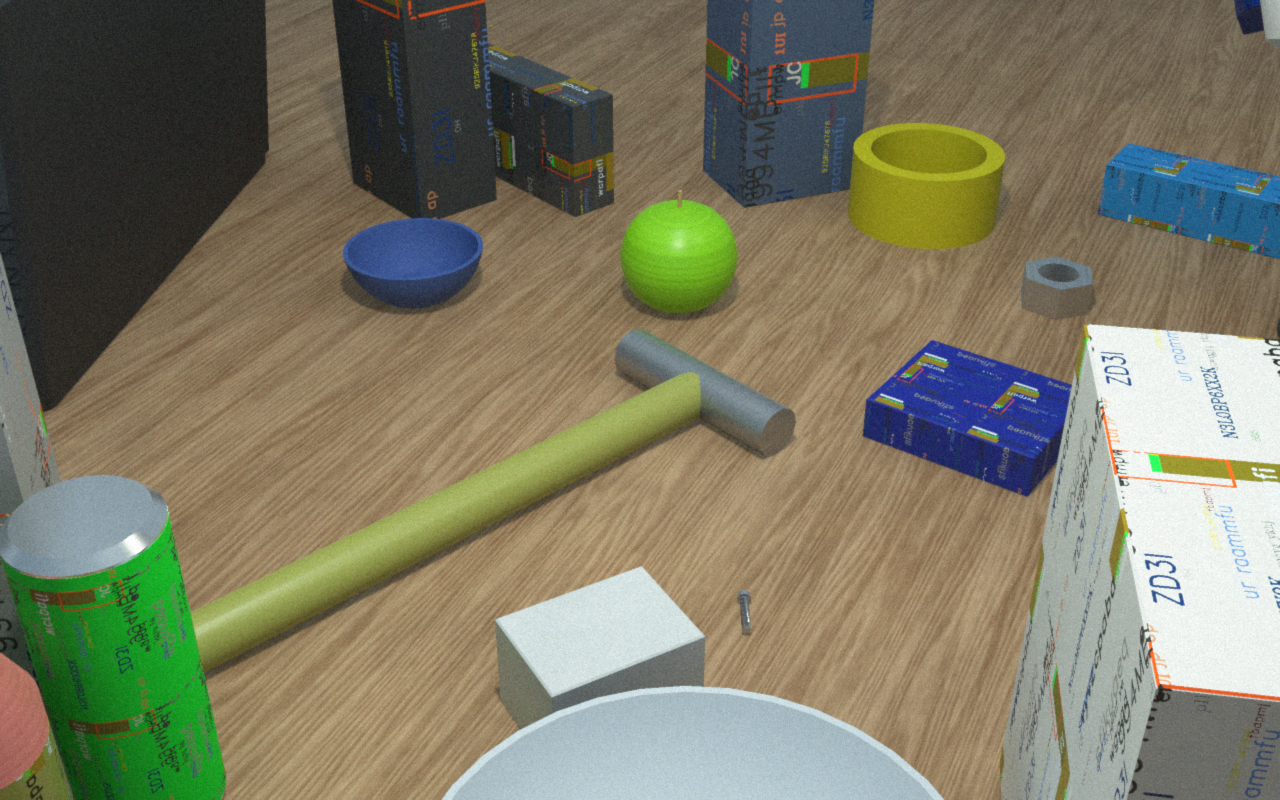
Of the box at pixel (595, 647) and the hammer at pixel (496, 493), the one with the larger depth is the hammer.
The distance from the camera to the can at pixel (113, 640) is 18.2 inches.
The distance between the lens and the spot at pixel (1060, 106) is 45.1 inches.
